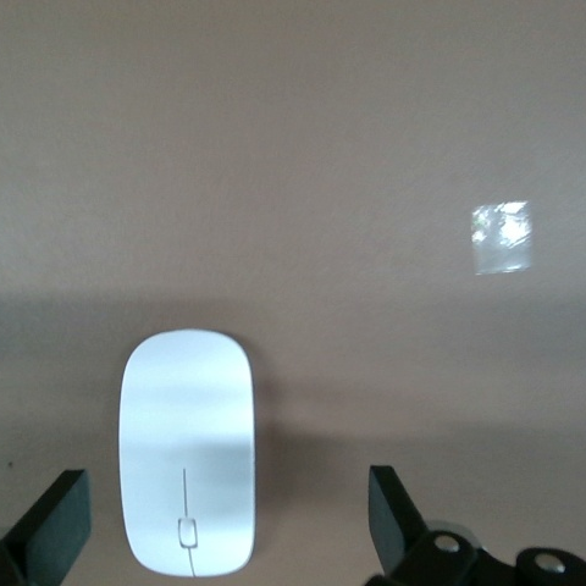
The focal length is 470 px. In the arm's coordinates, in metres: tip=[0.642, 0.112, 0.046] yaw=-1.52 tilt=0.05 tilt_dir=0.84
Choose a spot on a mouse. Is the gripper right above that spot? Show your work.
Mouse: pixel (186, 402)
Going straight down, the gripper lands at: (240, 438)
Error right in the picture ≈ -0.024 m
Error up in the picture ≈ 0.015 m
Picture right, in the arm's axes = (cos(yaw), sin(yaw)) = (cos(-1.52), sin(-1.52)) = (0.051, -0.999)
Picture up, in the arm's axes = (-sin(yaw), cos(yaw)) = (0.999, 0.051)
Move = error right × picture right + error up × picture up = -0.024 × (0.051, -0.999) + 0.015 × (0.999, 0.051) = (0.014, 0.025) m
Goal = tip + move = (0.642, 0.112) + (0.014, 0.025) = (0.656, 0.137) m
Distance to move = √(0.014² + 0.025²) = 0.029 m
Lined up (within 0.02 m)? 0.029 ≥ 0.02, so no
